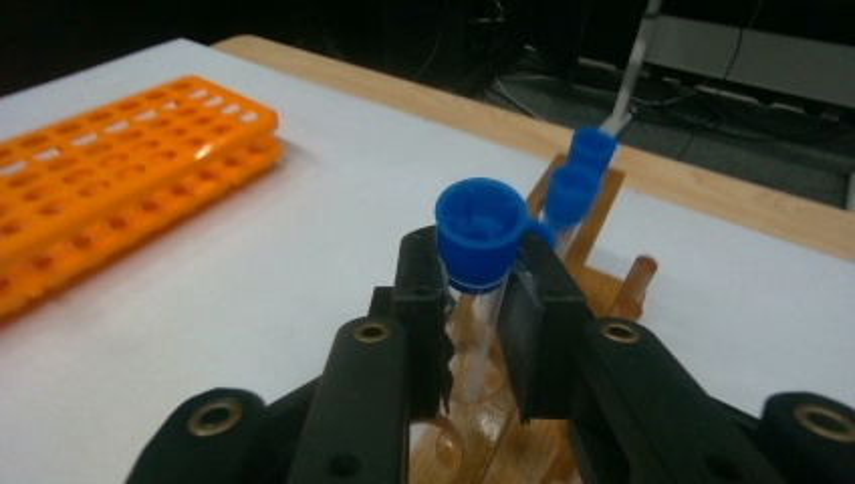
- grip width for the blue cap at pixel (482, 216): 12 millimeters
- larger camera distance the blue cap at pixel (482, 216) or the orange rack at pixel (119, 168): the orange rack
